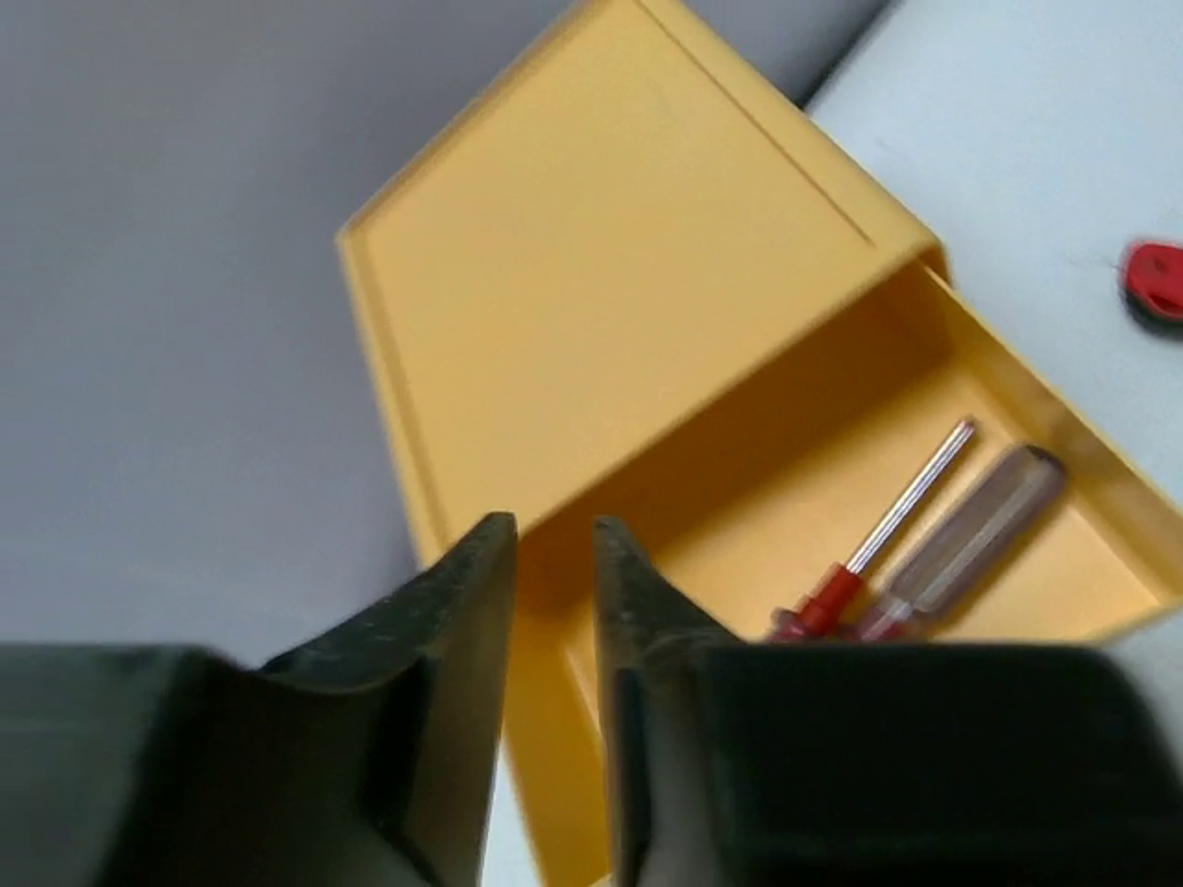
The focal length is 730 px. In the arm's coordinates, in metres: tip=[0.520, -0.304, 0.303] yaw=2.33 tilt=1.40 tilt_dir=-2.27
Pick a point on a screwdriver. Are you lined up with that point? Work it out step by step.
Screwdriver: at (819, 614)
Spot straight below the gripper: (672, 599)
Gap right in the picture: about 0.025 m
Gap up in the picture: about 0.006 m (measured parallel to the ground, though from here the point appears below the landing spot)
Picture right, in the arm's axes = (cos(yaw), sin(yaw)) = (cos(2.33), sin(2.33)) = (-0.688, 0.725)
Picture up, in the arm's axes = (-sin(yaw), cos(yaw)) = (-0.725, -0.688)
Move = gap right * picture right + gap up * picture up = 0.025 * (-0.688, 0.725) + 0.006 * (-0.725, -0.688) = (-0.022, 0.014) m
New position = tip + move = (0.520, -0.304) + (-0.022, 0.014) = (0.498, -0.290) m
Length of the move = sqrt((-0.022)^2 + 0.014^2) = 0.026 m
Lined up (within 0.02 m)? 0.026 >= 0.02, so no
